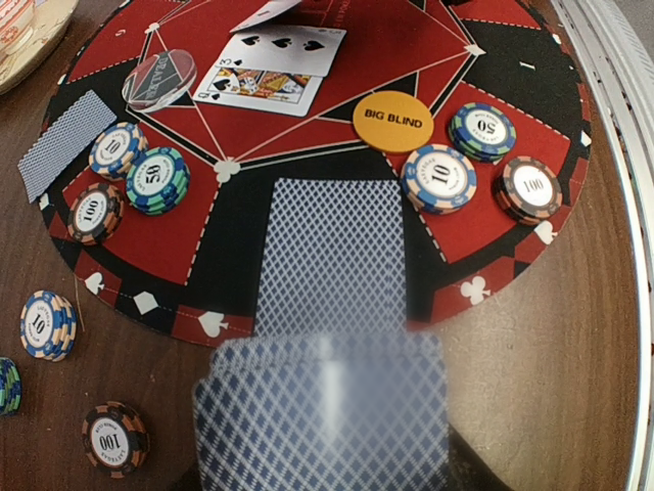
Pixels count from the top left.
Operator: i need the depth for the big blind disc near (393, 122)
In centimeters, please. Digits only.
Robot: 19.1
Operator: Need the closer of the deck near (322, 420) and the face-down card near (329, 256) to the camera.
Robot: deck
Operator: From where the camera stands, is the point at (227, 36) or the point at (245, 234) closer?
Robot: point at (245, 234)
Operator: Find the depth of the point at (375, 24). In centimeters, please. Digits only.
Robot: 23.0
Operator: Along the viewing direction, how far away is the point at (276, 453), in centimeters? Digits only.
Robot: 6.1
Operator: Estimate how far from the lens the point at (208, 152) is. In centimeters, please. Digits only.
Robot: 19.3
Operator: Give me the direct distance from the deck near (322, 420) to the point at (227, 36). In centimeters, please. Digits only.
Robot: 28.3
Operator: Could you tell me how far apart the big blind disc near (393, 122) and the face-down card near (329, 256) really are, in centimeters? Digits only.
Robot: 9.1
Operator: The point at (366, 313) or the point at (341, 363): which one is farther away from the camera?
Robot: point at (366, 313)
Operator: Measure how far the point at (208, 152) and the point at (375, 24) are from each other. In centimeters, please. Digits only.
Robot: 16.6
